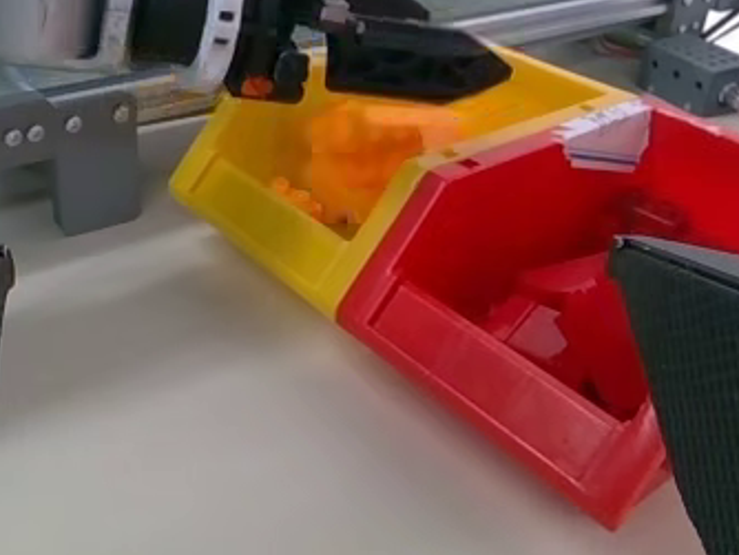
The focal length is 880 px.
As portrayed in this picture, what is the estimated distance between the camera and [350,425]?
31.5 cm

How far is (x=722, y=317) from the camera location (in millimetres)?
87

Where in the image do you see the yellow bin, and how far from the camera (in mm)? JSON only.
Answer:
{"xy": [264, 226], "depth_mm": 364}

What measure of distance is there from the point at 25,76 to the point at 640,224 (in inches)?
11.07

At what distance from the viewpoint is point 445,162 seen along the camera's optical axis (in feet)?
1.09

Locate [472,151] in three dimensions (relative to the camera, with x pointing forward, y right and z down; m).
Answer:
(0.341, 0.038, -0.048)

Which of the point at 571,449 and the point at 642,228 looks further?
the point at 642,228

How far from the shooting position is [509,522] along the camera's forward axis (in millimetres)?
286

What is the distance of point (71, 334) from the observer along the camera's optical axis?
341 millimetres

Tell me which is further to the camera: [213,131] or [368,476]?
[213,131]

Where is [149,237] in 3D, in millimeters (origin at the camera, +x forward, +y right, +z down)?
(408, -105, -19)

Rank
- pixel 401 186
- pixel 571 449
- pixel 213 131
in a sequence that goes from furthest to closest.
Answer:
1. pixel 213 131
2. pixel 401 186
3. pixel 571 449

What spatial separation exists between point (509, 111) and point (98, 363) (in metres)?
0.24

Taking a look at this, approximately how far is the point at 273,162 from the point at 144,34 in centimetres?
12.9

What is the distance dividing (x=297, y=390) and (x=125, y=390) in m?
0.06

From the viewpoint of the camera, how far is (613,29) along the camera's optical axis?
629 mm

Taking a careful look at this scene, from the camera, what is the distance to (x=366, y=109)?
40.8cm

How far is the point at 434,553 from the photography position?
0.892 ft
